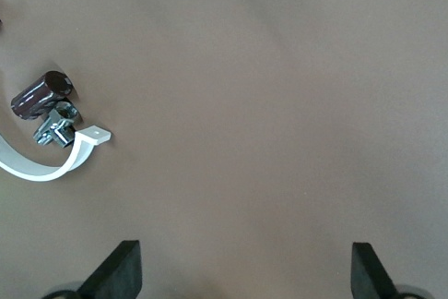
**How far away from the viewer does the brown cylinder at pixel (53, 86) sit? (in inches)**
I'd say 14.2 inches.

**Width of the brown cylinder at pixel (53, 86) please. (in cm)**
3.1 centimetres wide.

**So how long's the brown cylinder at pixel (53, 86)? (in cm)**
That's around 6.6 centimetres.

